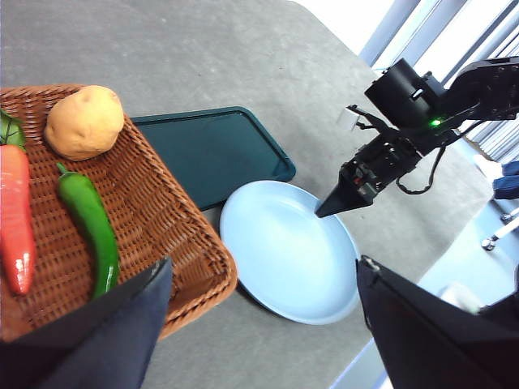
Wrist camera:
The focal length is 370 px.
* **L/R of the basket at (174, 235) w.r.t. gripper:** left
* **the pepper at (92, 223) z-depth (inches):** 13.5
* **the pepper at (92, 223) sideways distance from gripper (inches; positive means right):** -6.3
* **the basket at (174, 235) forward offset from the fingertips along the approach axis (inches):** 9.0
